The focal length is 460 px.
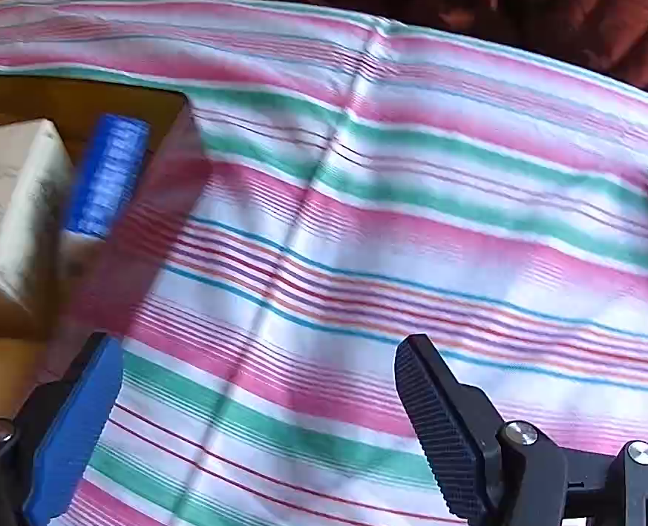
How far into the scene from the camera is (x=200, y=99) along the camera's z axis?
277 mm

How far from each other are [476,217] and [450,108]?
0.287 feet

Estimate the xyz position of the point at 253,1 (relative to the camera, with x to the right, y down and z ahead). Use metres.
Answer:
(-0.057, -0.232, 0.355)

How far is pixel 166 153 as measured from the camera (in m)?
0.18

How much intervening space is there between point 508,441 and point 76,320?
5.64 inches

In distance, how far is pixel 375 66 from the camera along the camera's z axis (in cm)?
30.5

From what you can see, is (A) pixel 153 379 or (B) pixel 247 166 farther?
(B) pixel 247 166

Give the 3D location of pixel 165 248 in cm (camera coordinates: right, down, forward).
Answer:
(-7.6, -0.7, 21.3)

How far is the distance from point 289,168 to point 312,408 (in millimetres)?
130

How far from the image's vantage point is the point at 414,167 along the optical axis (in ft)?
0.84

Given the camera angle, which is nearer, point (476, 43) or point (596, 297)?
point (596, 297)

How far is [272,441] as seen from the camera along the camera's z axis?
0.18 meters

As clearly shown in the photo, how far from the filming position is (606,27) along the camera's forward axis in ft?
1.28

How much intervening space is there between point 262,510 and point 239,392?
0.05 meters

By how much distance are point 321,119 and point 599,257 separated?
0.19 m

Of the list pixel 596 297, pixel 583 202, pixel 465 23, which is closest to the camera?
pixel 596 297

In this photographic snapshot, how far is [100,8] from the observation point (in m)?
0.35

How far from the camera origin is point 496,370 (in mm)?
196

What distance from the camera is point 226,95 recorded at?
0.912 ft

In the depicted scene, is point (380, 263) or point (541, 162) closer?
point (380, 263)

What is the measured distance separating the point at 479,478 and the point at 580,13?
520 millimetres

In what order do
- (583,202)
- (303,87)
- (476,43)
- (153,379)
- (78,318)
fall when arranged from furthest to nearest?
(476,43), (303,87), (583,202), (153,379), (78,318)

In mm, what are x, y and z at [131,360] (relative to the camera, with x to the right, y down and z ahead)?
(-86, 46, 191)
